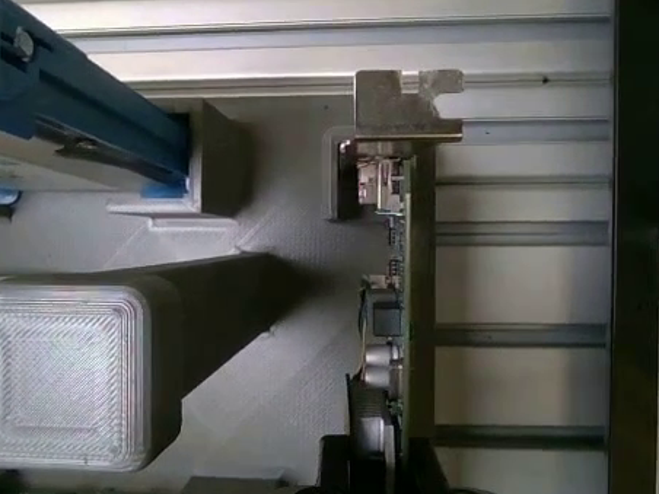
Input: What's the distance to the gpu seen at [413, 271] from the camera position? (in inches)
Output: 5.4
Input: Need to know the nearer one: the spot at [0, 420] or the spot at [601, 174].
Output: spot at [0, 420]
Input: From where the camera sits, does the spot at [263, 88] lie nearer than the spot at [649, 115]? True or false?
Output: False.
